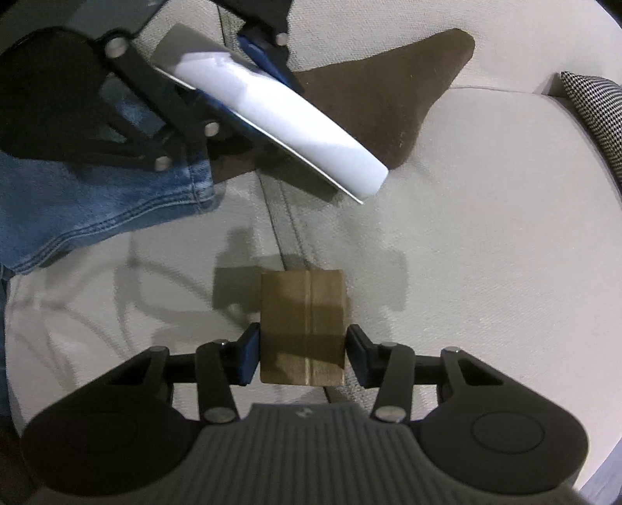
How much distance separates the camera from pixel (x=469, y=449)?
1.6 in
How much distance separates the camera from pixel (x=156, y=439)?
1.7 in
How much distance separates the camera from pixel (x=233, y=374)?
3.6 in
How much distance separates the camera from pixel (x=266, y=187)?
8.3 in
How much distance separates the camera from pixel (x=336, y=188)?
9.0 in
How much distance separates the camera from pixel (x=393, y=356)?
3.5 in
